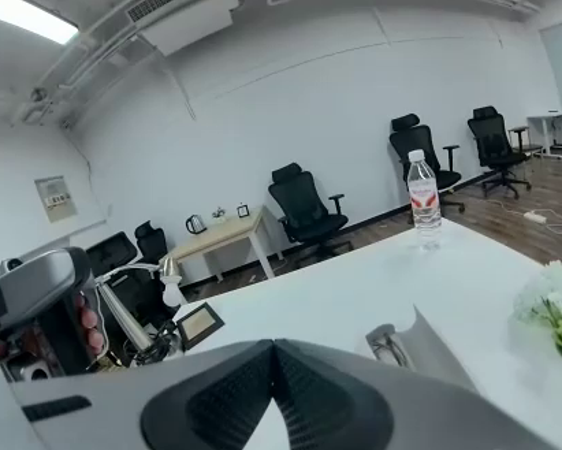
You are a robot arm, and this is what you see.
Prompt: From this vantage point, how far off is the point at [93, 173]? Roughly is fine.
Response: About 220 cm.

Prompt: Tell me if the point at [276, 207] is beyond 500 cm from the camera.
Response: No.

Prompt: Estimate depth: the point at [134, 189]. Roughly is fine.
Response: About 228 cm.

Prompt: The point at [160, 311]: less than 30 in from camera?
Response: No.

